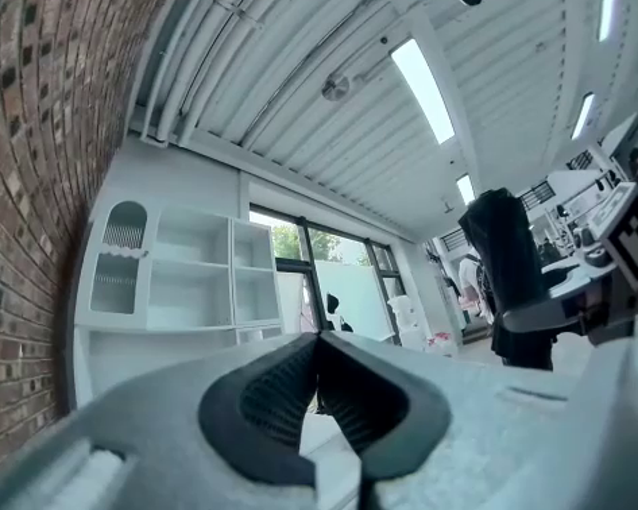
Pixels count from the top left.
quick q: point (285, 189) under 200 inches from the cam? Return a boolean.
True
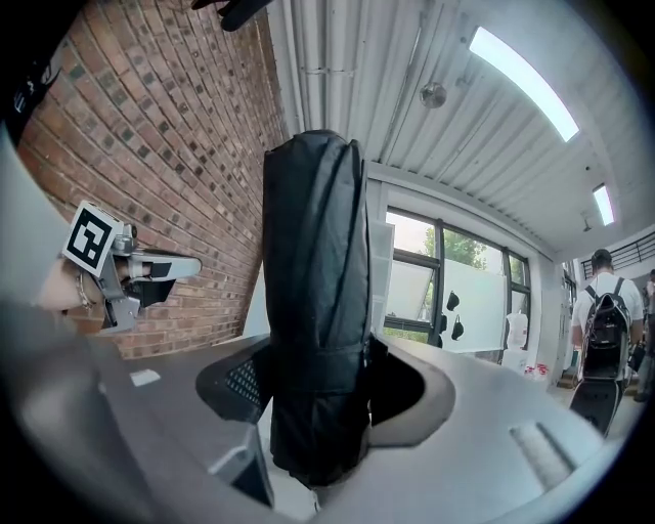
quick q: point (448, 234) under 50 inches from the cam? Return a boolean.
False
